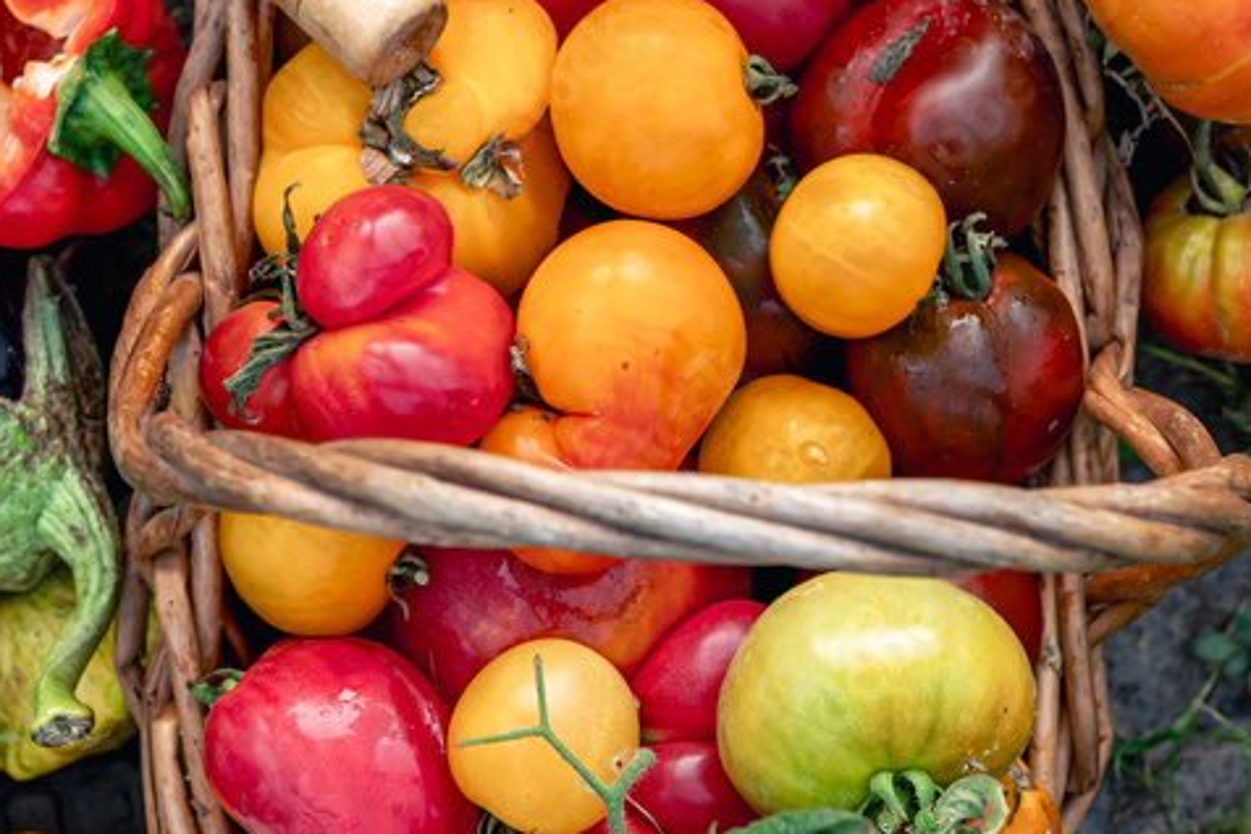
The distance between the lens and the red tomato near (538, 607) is 591 millimeters.
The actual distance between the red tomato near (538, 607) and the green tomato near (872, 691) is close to 91 millimeters.
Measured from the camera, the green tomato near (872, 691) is 542 millimeters away.
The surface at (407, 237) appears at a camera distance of 552 millimeters.
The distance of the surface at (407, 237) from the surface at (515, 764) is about 122 millimeters.
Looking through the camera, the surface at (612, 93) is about 586 millimeters away.
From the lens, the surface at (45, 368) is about 638 millimeters away.
